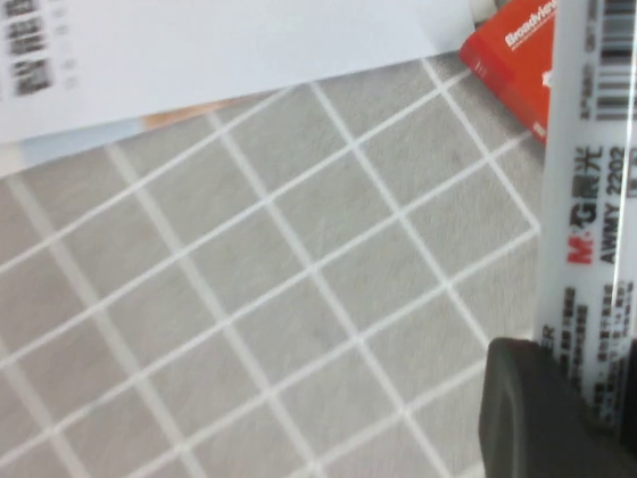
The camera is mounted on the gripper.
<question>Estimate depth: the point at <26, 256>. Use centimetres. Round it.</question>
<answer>Somewhere near 33 cm.</answer>
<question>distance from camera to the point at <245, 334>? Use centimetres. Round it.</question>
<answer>Estimated at 32 cm.</answer>
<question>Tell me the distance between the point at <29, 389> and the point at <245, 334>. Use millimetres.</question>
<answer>Around 106 mm.</answer>
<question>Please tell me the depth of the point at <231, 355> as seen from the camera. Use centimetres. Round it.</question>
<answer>32 cm from the camera.</answer>
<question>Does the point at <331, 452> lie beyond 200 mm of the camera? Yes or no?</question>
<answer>Yes</answer>
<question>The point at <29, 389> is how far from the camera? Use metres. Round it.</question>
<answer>Depth: 0.33 m.</answer>
